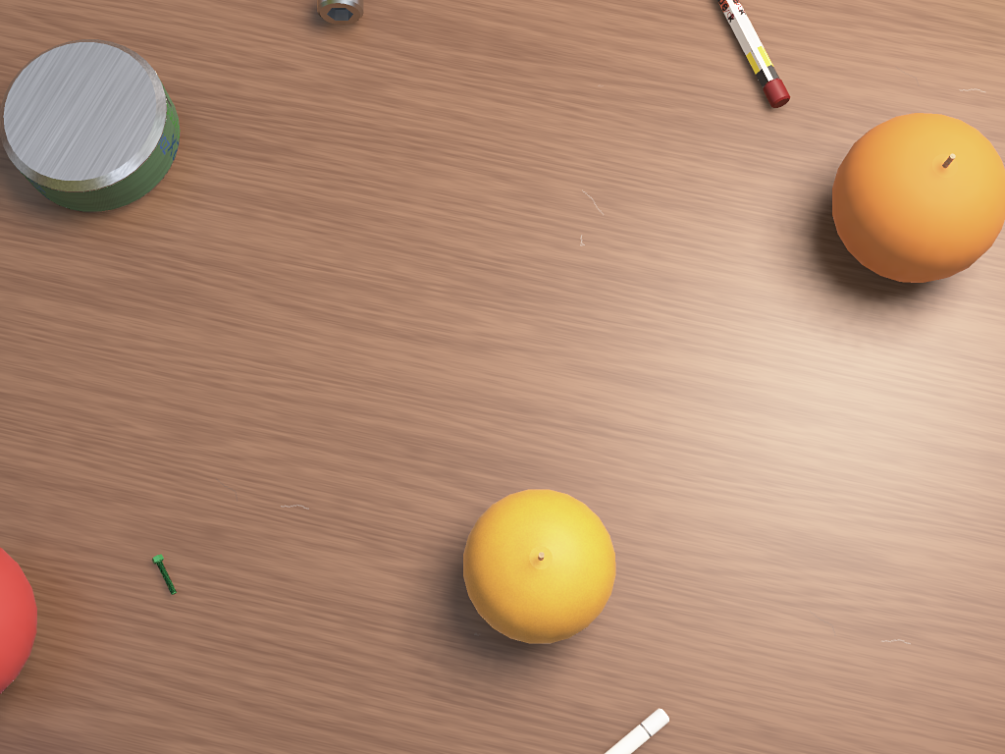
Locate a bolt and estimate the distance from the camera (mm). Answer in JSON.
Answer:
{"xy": [164, 572], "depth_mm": 591}

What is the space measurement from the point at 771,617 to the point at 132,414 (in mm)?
329

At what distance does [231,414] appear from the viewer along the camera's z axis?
61.5 centimetres

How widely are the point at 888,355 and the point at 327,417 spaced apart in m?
0.285

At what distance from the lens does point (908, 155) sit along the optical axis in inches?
22.41

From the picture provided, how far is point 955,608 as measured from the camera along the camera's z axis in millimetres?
588

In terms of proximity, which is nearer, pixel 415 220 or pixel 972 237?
pixel 972 237

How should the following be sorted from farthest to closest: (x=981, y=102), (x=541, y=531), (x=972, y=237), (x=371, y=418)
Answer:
(x=981, y=102)
(x=371, y=418)
(x=972, y=237)
(x=541, y=531)

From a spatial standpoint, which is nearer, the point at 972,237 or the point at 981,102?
the point at 972,237

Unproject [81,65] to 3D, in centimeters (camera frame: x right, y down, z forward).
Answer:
(-21.4, -15.9, 62.6)

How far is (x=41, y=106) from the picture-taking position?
62.1 centimetres

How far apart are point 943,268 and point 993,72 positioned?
0.148m

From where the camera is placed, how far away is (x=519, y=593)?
1.743 feet

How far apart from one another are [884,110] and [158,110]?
0.380m

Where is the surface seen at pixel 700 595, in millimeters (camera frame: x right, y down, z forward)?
(95, 105, 591)

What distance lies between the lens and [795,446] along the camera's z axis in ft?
1.999

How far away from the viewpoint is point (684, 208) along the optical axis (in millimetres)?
642

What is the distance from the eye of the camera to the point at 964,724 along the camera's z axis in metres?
0.575
